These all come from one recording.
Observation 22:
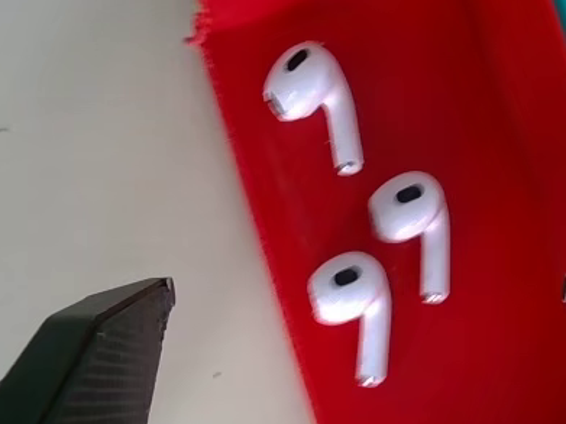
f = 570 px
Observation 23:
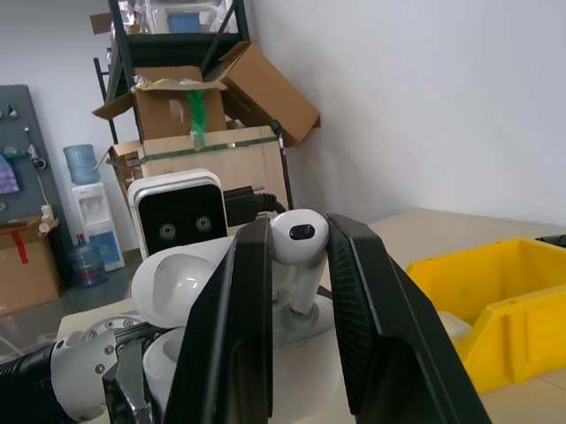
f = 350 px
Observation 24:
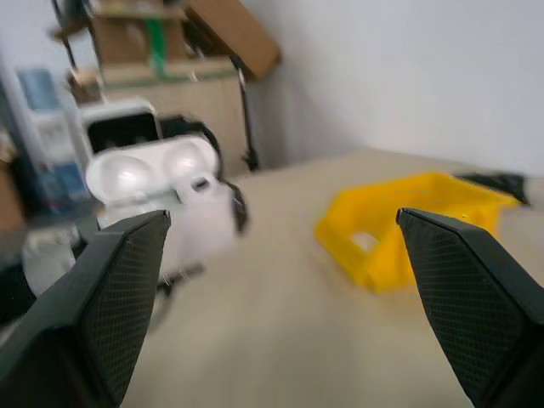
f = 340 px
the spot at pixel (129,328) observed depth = 7.2 cm
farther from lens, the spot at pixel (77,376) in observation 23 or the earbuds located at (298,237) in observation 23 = The spot at pixel (77,376) in observation 23
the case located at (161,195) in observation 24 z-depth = 17.5 cm
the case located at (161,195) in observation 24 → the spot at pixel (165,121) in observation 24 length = 6.3 cm
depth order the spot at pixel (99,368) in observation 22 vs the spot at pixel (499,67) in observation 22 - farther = The spot at pixel (499,67) in observation 22
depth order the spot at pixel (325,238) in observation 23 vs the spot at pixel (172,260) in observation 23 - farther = The spot at pixel (172,260) in observation 23
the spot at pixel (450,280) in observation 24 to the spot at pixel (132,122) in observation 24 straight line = 18.5 cm
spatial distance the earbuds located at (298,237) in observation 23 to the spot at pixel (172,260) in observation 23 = 6.3 cm
